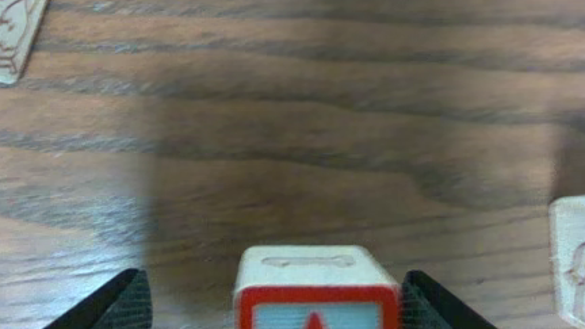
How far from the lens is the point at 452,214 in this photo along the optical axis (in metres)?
0.113

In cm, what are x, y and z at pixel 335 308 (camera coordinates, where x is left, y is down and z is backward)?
(-0.7, 2.5, -7.9)

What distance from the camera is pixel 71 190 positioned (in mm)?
106

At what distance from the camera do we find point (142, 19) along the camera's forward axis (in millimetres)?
105

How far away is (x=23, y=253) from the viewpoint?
106mm

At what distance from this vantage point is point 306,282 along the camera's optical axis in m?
0.081

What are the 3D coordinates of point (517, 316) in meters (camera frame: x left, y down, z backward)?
(-0.056, 0.038, -0.115)

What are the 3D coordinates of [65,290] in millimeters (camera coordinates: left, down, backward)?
(56, 31, -107)

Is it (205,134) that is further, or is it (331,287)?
(205,134)

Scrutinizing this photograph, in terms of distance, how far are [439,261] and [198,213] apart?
0.200 ft

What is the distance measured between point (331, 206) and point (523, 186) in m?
0.049

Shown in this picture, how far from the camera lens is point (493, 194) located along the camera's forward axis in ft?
0.371

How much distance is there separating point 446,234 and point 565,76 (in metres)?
0.050

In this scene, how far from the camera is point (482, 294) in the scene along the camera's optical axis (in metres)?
0.114

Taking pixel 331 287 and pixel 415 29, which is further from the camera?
pixel 415 29

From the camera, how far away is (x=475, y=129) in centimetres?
11.2

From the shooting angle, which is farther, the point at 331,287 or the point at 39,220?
the point at 39,220

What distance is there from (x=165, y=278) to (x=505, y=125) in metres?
0.093

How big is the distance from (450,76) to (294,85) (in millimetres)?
39

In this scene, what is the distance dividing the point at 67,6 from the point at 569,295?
0.141m

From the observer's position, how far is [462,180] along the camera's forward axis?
11.2 cm
